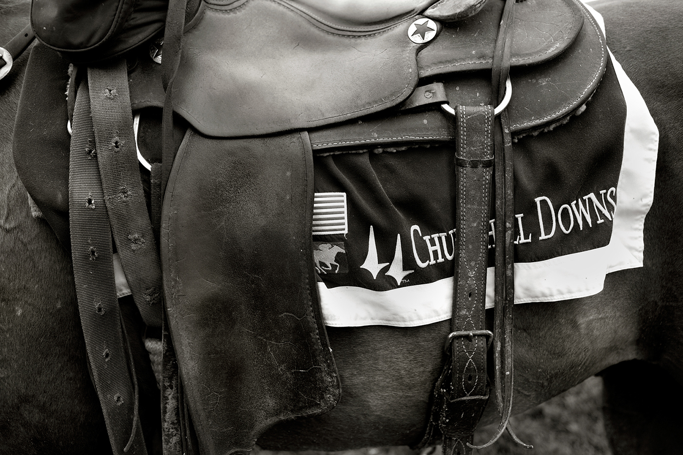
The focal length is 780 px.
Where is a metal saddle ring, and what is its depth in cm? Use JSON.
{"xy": [135, 132], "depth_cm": 94.8}
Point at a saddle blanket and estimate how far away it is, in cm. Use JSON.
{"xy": [428, 248], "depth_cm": 97.6}
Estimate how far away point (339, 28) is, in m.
1.003
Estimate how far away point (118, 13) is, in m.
0.915
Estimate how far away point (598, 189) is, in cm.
101.4
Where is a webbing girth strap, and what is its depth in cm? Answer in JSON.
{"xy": [93, 247], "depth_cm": 93.3}
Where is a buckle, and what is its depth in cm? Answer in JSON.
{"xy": [469, 337], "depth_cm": 98.6}
